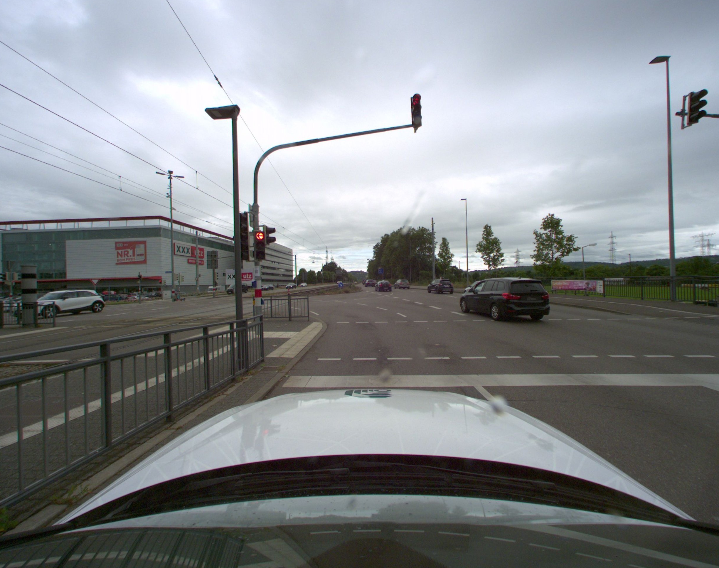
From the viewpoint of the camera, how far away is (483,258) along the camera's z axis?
35194 millimetres

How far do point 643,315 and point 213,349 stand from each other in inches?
601

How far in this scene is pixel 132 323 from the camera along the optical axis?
38.9 ft

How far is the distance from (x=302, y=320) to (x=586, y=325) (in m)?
9.76

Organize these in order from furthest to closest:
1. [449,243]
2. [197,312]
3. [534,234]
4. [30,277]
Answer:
1. [449,243]
2. [534,234]
3. [197,312]
4. [30,277]

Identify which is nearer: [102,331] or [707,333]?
[707,333]

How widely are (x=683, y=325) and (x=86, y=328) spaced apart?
20907mm

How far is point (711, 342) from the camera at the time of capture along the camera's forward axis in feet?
21.2

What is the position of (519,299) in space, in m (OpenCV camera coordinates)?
(5.36, 0.53, 9.46)

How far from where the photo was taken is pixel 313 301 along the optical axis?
2223cm

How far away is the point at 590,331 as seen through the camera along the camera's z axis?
8.06m

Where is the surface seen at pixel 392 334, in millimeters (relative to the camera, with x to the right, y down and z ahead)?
(959, 1437, 8260)

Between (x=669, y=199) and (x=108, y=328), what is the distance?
2567 cm

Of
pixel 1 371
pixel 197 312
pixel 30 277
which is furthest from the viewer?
pixel 197 312

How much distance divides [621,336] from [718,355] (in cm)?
190

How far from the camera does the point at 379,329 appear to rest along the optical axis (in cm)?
906

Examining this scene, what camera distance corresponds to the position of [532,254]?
25.8 m

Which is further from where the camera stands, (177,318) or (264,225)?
(177,318)

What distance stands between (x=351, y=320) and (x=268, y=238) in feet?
15.3

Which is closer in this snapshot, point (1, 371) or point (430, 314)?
point (1, 371)

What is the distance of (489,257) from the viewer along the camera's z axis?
3532cm

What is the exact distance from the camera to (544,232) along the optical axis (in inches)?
962

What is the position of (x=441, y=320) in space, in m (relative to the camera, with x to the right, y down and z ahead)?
(3.14, 1.38, 10.76)
